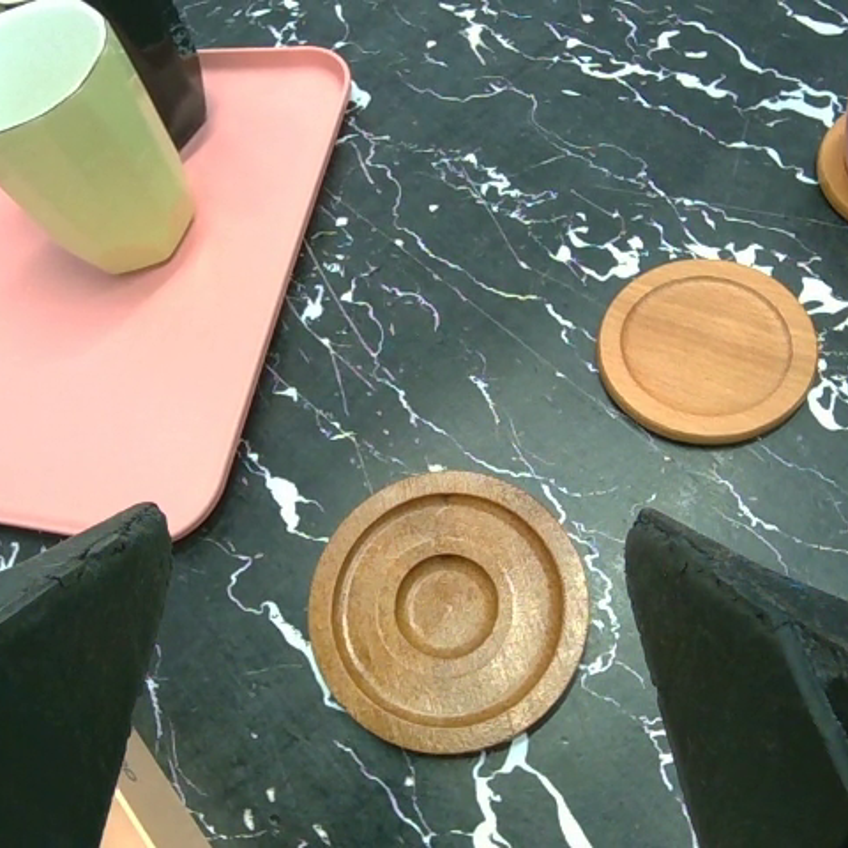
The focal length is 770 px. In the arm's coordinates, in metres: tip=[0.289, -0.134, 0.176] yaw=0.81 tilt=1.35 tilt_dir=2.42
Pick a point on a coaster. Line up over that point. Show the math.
Coaster: pixel (451, 592)
Going straight down, the gripper lands at: (473, 663)
Gap right in the image ≈ -0.008 m
Gap up in the image ≈ 0.028 m
Image right, in the arm's axes = (cos(yaw), sin(yaw)) = (cos(0.81), sin(0.81)) = (0.689, 0.724)
Image up, in the arm's axes = (-sin(yaw), cos(yaw)) = (-0.724, 0.689)
Move = gap right · image right + gap up · image up = -0.008 · (0.689, 0.724) + 0.028 · (-0.724, 0.689) = (-0.026, 0.013) m
Goal = tip + move = (0.289, -0.134) + (-0.026, 0.013) = (0.263, -0.121) m
Distance to move = √((-0.026)² + 0.013²) = 0.029 m
Lined up to begin with (within 0.02 m)? 0.029 ≥ 0.02, so no
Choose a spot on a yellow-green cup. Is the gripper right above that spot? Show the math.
Yellow-green cup: pixel (39, 101)
Going straight down, the gripper lands at: (473, 663)
Gap right in the image ≈ -0.158 m
Gap up in the image ≈ 0.210 m
Image right, in the arm's axes = (cos(yaw), sin(yaw)) = (cos(0.81), sin(0.81)) = (0.689, 0.724)
Image up, in the arm's axes = (-sin(yaw), cos(yaw)) = (-0.724, 0.689)
Move = gap right · image right + gap up · image up = -0.158 · (0.689, 0.724) + 0.210 · (-0.724, 0.689) = (-0.261, 0.030) m
Goal = tip + move = (0.289, -0.134) + (-0.261, 0.030) = (0.028, -0.104) m
Distance to move = √((-0.261)² + 0.030²) = 0.263 m
Lined up (within 0.02 m)? 0.263 ≥ 0.02, so no
